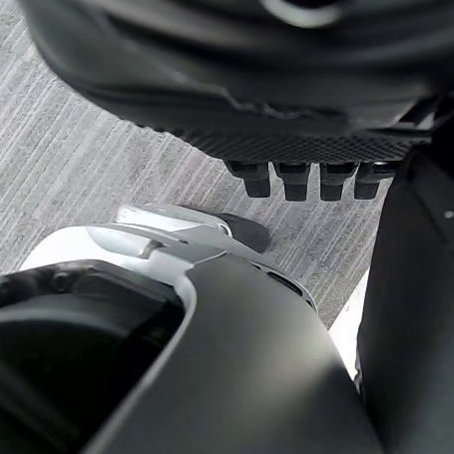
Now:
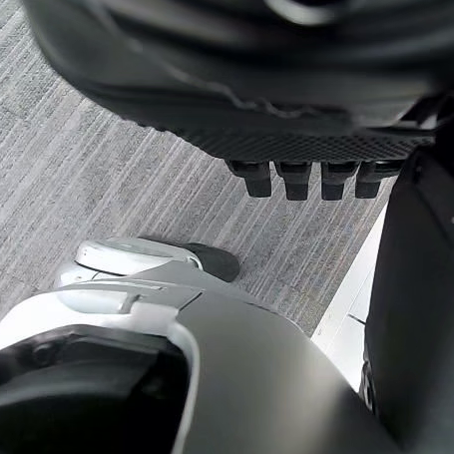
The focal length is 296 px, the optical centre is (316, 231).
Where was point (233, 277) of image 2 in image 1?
[264, 248]
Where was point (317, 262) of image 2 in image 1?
[348, 238]
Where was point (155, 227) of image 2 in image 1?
[191, 196]
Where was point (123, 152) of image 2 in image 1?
hidden
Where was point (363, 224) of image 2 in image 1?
hidden
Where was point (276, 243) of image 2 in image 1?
[307, 217]
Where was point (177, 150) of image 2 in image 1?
hidden
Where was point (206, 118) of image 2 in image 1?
on the gripper
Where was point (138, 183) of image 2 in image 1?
[176, 154]
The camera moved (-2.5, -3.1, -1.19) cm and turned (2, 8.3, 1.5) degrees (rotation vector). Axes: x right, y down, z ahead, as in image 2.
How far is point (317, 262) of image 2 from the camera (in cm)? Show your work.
Match in image 1: (348, 238)
Lens distortion: small
Corrected for the turn = (348, 238) rotated by (-2, -8.3, -1.5) degrees = (305, 248)
Parallax in y = 248 − 262 = -14 px
Pixels from centre = 248 − 231 = 17 px
Depth = (focal length × move down − pixels from centre × move ahead) / parallax = (296 × (-3.1) − 17 × (-1.19)) / (-14) = (-917.6 − (-20.23)) / (-14) = -897.37 / (-14) = 64.1 cm
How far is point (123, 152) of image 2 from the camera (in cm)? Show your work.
Match in image 1: hidden, so can't triangulate
Depth ≈ 50.3 cm
